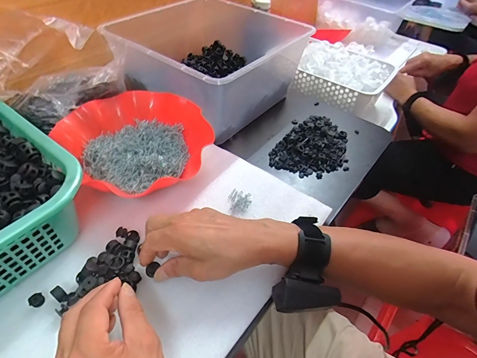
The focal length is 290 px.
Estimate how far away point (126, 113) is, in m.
0.43
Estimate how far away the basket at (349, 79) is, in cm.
78.0
